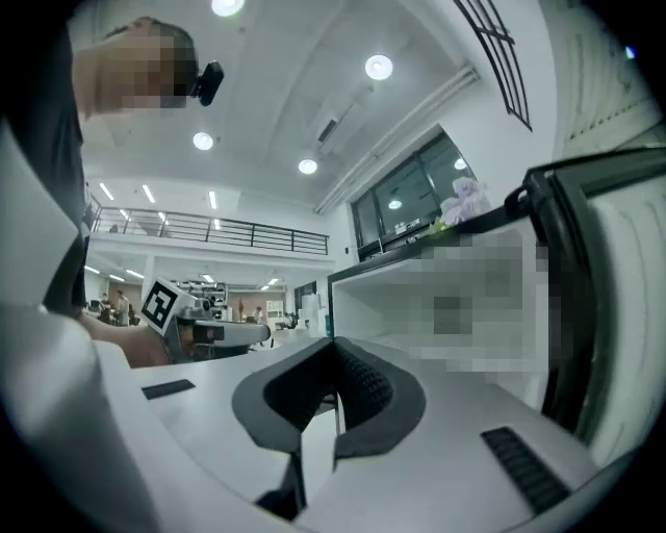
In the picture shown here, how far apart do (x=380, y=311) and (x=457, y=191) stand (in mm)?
370

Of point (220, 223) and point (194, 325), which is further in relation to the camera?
point (220, 223)

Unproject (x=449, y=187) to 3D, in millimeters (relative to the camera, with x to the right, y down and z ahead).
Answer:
(2438, -1609, 2726)

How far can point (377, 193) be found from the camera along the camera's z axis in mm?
4600

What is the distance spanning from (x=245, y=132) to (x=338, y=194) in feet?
11.304

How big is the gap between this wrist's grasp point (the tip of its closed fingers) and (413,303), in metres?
0.397

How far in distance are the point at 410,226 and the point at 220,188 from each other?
5756 millimetres

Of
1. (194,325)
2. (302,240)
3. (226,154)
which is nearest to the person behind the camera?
(194,325)

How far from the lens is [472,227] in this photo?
0.490 ft

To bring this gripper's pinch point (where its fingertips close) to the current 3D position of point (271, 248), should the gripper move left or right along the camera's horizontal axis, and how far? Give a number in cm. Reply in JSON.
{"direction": "left", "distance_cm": 193.8}

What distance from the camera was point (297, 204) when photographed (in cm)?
591.4

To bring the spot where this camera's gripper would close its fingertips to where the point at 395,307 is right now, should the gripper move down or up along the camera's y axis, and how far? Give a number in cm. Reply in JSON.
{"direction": "down", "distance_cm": 8.7}

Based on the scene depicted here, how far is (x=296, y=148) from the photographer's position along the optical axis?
382.4 centimetres

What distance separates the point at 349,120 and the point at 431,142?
2.082 m

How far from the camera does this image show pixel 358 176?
4.558m

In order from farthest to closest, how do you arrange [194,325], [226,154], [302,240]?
[302,240] → [226,154] → [194,325]

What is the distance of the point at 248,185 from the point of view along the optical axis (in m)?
4.791

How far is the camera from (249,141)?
130.03 inches

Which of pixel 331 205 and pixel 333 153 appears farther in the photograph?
pixel 331 205

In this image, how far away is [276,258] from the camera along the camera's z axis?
15.489 feet

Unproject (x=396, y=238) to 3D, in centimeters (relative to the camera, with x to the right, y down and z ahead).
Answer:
(158.9, -62.4, 381.1)

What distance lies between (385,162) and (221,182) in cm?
524.8

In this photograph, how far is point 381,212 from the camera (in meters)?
4.441

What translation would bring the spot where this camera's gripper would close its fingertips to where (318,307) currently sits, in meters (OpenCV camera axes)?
(-0.535, 1.504, 5.308)

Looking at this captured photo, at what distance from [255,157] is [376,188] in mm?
3811

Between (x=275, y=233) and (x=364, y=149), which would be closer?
(x=364, y=149)

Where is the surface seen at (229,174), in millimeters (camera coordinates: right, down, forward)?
(-3397, -2890, 4149)
